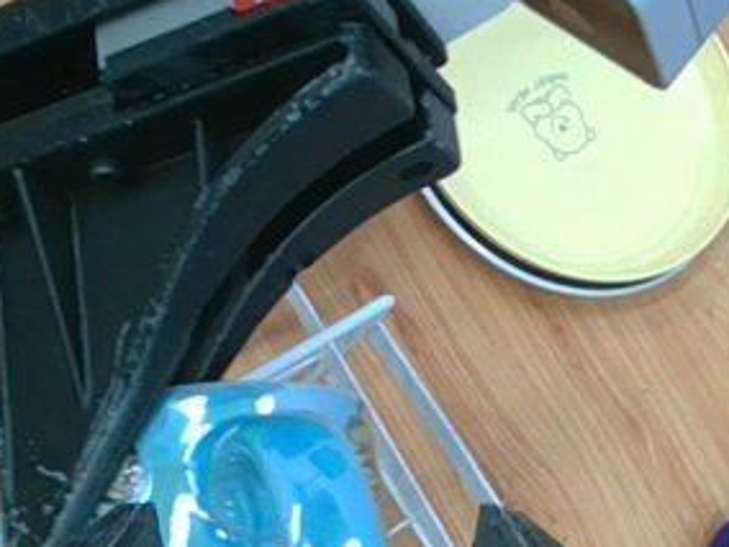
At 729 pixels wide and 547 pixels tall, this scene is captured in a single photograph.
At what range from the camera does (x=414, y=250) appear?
1.856 ft

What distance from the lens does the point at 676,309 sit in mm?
607

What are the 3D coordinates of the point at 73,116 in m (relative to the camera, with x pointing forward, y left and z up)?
(0.214, 0.056, 0.029)

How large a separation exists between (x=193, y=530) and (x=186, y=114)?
0.250ft

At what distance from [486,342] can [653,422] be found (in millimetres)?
100

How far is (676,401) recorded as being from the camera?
58.7 cm

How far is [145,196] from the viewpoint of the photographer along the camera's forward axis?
0.222 metres

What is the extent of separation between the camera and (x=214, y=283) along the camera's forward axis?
0.700 ft

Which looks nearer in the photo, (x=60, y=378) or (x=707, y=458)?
(x=60, y=378)

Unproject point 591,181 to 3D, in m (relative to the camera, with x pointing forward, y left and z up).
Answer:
(0.599, -0.120, 0.047)

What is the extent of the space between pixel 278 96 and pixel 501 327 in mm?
378

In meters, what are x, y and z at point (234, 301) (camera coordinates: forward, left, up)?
(0.225, 0.026, -0.006)

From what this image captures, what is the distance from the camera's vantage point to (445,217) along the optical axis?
0.549 metres

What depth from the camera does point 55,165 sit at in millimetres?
218

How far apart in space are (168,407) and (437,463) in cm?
33.0

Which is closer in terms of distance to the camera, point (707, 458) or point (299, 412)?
point (299, 412)

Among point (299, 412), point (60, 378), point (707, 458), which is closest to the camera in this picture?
point (299, 412)

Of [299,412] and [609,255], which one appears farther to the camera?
[609,255]

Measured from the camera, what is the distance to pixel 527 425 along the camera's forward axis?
553mm

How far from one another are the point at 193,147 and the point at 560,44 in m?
0.439

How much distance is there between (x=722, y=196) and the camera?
23.69 inches

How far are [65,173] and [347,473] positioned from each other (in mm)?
85

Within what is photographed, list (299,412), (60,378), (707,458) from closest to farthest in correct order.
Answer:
(299,412), (60,378), (707,458)
